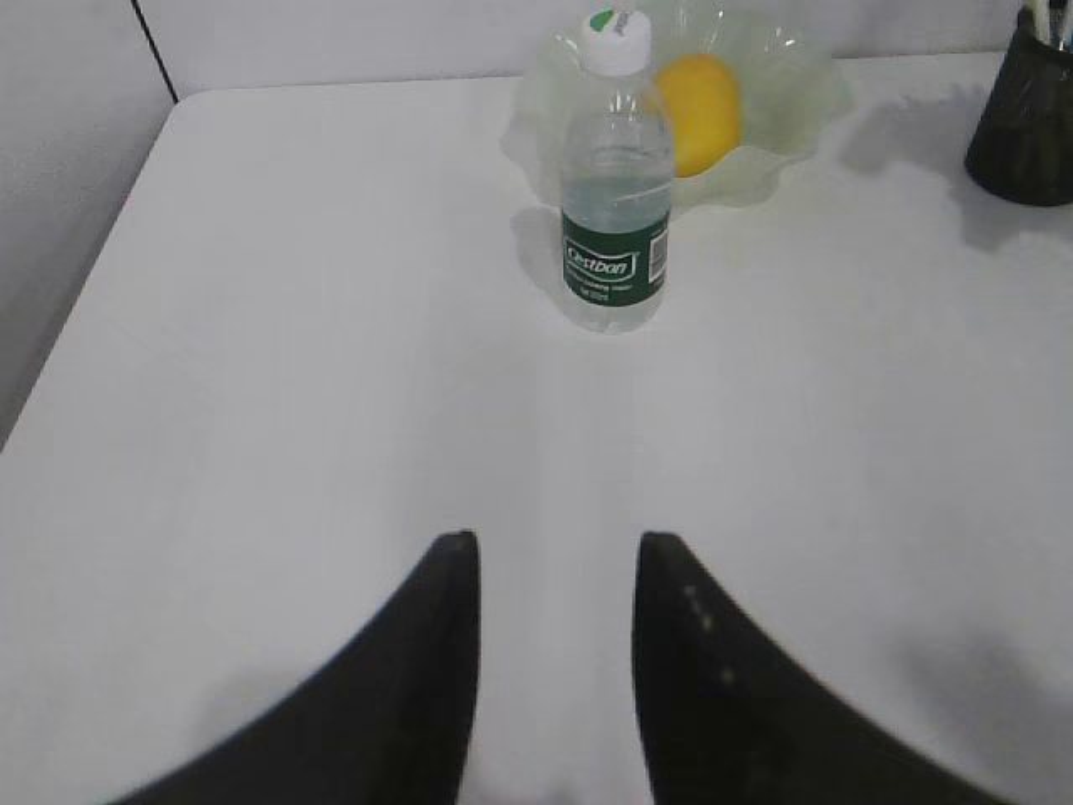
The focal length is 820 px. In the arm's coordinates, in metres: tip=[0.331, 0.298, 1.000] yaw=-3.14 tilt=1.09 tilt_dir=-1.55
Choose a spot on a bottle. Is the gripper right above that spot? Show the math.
Bottle: pixel (616, 166)
Spot straight below the gripper: below the picture
Offset right in the picture ~ 0.029 m
Offset up in the picture ~ 0.281 m
Picture right, in the arm's axes = (cos(yaw), sin(yaw)) = (cos(-3.14), sin(-3.14)) = (-1.000, -0.002)
Picture up, in the arm's axes = (-sin(yaw), cos(yaw)) = (0.002, -1.000)
Move = offset right * picture right + offset up * picture up = 0.029 * (-1.000, -0.002) + 0.281 * (0.002, -1.000) = (-0.028, -0.281) m
Goal = tip + move = (0.331, 0.298) + (-0.028, -0.281) = (0.303, 0.017) m
Distance to move = sqrt((-0.028)**2 + (-0.281)**2) = 0.282 m
Lined up (within 0.02 m)? 0.282 >= 0.02, so no
